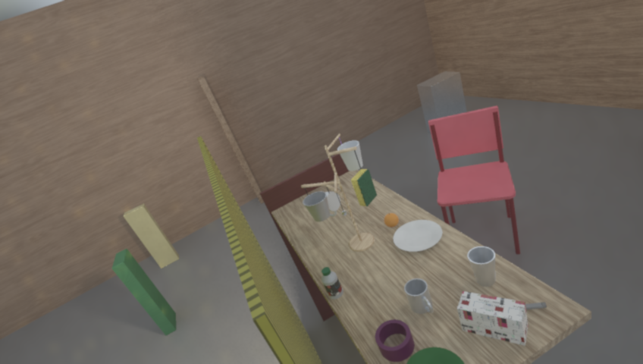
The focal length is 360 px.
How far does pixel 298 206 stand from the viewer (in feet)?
6.241

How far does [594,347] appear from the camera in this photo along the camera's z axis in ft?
5.411

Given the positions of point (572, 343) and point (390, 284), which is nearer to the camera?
point (390, 284)

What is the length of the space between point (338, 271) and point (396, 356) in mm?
441

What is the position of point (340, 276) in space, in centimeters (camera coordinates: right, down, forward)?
(6.9, 35.1, 132.8)

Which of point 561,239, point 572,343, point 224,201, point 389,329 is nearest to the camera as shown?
point 224,201

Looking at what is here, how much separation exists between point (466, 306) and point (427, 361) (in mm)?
175

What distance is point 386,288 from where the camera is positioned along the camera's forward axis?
3.936 ft

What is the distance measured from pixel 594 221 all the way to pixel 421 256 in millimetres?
1709

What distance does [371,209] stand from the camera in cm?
163.6

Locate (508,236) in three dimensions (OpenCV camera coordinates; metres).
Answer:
(1.261, 0.371, 2.411)

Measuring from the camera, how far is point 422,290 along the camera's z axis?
1.101 metres

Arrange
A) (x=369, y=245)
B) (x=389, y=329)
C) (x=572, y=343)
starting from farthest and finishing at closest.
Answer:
(x=572, y=343) → (x=369, y=245) → (x=389, y=329)

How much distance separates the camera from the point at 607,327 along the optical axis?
5.597 feet

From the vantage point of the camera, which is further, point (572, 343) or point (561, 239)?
point (561, 239)

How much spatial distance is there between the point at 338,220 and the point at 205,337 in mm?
1619

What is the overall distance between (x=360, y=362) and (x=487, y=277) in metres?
1.224

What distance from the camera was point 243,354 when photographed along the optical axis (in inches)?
91.68

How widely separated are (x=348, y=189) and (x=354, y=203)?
15.2 centimetres

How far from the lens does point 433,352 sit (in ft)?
3.076

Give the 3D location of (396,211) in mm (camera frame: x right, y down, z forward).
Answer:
(329, 127, 1558)

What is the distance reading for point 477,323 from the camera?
92.8cm

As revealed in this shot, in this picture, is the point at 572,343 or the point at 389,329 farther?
the point at 572,343
